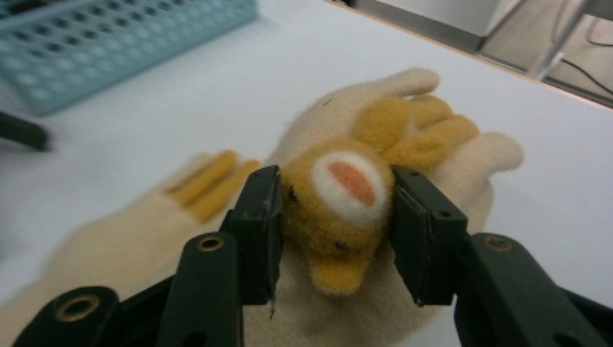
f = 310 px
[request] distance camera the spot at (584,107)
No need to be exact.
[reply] ~12 in
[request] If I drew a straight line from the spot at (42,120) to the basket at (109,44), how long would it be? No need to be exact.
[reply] ~4 in
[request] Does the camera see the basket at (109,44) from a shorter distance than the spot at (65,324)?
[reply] no
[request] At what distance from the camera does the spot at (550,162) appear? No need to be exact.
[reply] ~10 in
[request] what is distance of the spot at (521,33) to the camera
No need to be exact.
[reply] ~56 in
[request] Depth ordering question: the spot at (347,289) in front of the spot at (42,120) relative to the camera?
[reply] yes
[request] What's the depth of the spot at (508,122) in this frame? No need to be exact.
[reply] ~11 in
